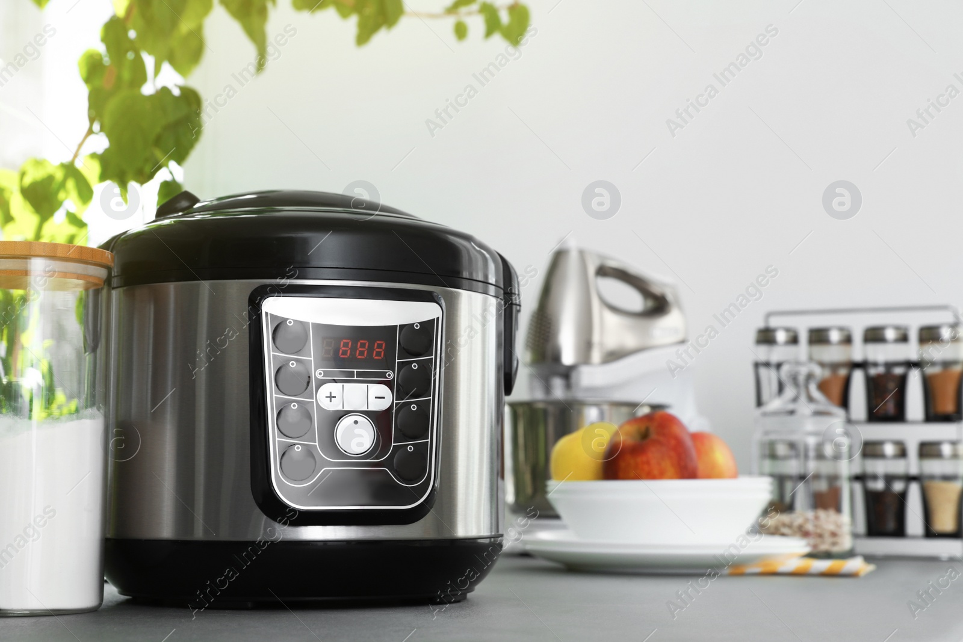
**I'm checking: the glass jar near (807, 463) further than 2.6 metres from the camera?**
nope

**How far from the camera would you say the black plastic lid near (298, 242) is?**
0.92 metres

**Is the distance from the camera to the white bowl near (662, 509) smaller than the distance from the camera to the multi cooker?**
nope

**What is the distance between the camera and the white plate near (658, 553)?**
1.16 metres

